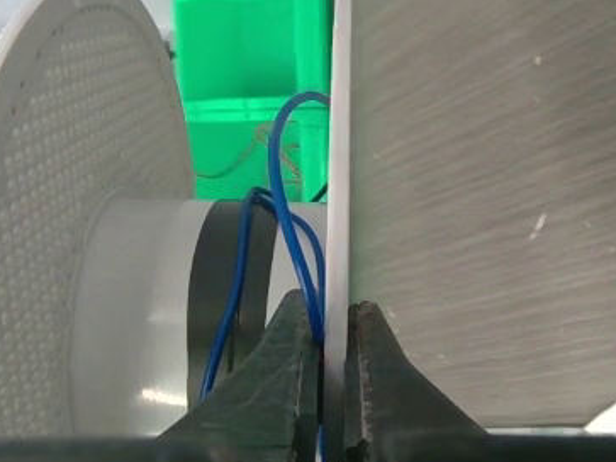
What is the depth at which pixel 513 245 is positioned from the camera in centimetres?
57.0

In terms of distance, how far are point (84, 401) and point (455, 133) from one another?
477 mm

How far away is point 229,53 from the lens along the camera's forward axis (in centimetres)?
77.4

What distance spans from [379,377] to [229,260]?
90mm

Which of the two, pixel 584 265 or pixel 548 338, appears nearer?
pixel 584 265

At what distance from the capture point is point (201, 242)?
0.185m

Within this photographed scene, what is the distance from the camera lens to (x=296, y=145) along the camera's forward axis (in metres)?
0.742

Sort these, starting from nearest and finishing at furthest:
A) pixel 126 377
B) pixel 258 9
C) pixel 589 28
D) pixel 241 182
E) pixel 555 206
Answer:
pixel 126 377
pixel 589 28
pixel 555 206
pixel 258 9
pixel 241 182

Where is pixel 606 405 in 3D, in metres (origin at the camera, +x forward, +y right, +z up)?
(0.525, 0.219, -0.127)

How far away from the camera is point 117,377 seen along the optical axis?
0.172 metres

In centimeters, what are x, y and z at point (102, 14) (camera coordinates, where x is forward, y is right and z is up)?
(17.9, -4.9, 5.2)

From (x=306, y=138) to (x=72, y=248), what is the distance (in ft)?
1.701

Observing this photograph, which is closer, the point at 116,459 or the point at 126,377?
the point at 116,459

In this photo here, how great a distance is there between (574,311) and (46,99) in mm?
464

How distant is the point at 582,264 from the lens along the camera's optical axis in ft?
1.718

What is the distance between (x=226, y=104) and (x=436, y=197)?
22.4cm

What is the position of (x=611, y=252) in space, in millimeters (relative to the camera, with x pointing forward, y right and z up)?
(505, 215, -15)

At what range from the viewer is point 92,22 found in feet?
0.570

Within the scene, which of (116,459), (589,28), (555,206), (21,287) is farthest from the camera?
(555,206)

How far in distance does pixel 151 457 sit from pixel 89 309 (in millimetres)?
146

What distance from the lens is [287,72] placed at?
736 millimetres

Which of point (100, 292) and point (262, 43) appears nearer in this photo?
point (100, 292)

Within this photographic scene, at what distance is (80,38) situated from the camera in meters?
0.168
